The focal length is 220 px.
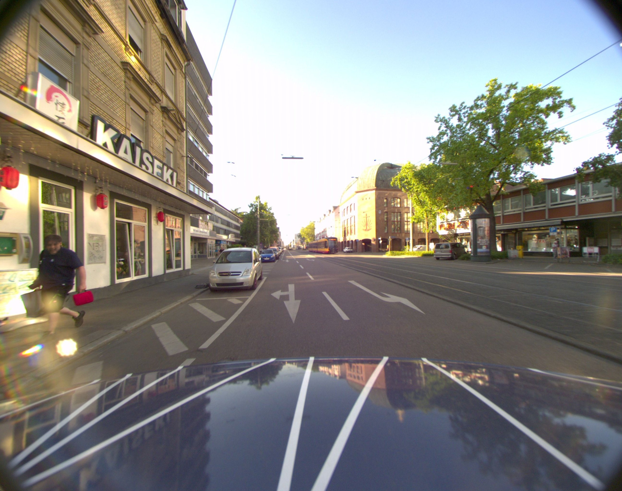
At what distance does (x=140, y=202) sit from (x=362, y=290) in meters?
9.22

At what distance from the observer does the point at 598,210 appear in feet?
62.9

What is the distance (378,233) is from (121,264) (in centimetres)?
5260

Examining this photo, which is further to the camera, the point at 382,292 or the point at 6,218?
the point at 382,292

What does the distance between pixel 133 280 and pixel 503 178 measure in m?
32.0

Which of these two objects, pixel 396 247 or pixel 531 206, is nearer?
pixel 531 206

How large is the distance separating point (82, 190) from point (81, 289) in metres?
3.92

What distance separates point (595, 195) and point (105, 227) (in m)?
34.3

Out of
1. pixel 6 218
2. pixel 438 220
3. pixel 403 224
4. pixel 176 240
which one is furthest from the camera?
pixel 403 224

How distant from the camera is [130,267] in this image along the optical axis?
7.96 metres

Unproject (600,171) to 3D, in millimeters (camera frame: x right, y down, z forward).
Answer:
(21199, -5625, 16048)

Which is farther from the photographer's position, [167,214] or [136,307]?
[167,214]

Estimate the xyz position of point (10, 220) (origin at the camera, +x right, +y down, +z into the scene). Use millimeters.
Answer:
(-6235, -565, 4519)

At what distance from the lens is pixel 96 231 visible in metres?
6.56

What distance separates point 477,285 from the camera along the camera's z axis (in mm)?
8397

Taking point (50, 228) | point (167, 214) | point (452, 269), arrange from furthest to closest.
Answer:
point (452, 269) > point (167, 214) > point (50, 228)

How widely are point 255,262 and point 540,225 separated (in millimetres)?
30929

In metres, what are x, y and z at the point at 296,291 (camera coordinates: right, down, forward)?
(-0.59, 1.66, 8.34)

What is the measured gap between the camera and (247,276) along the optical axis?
793 centimetres

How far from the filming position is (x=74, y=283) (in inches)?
151

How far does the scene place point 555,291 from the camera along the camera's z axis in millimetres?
7164

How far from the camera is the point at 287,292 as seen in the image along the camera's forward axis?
8.16 meters

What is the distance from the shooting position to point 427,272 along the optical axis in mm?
12716
